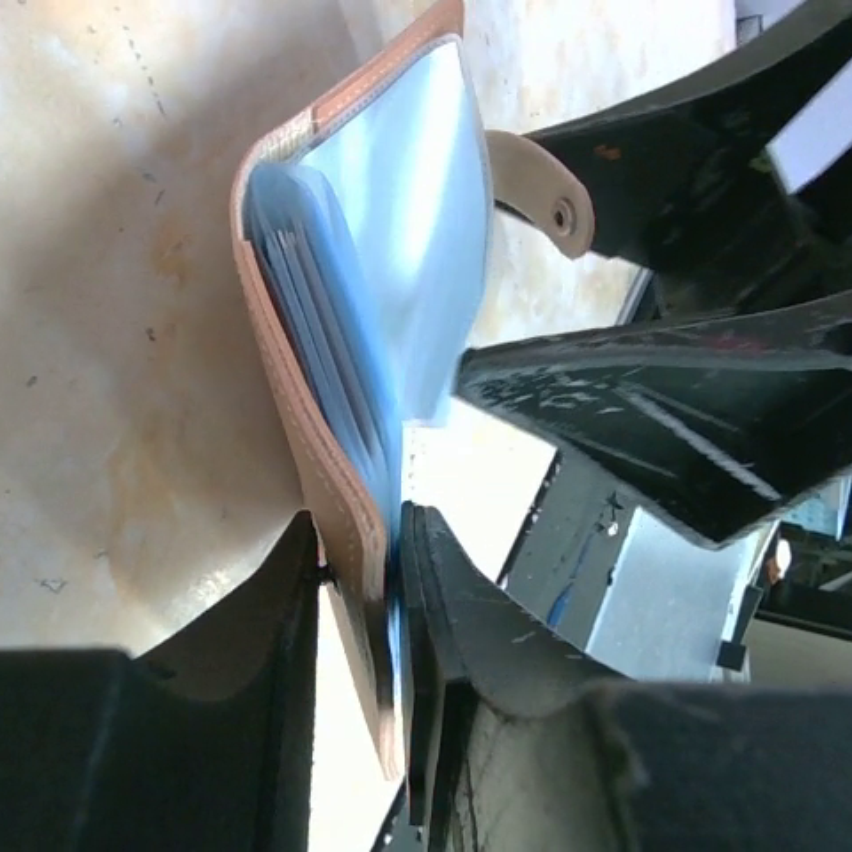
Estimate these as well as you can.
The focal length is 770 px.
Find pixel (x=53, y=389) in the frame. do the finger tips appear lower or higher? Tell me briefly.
The finger tips are lower in the frame.
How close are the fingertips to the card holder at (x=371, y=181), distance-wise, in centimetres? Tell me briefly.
Measured from the fingertips, the card holder at (x=371, y=181) is 7 centimetres away.
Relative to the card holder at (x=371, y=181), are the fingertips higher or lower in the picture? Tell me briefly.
The fingertips are lower in the picture.
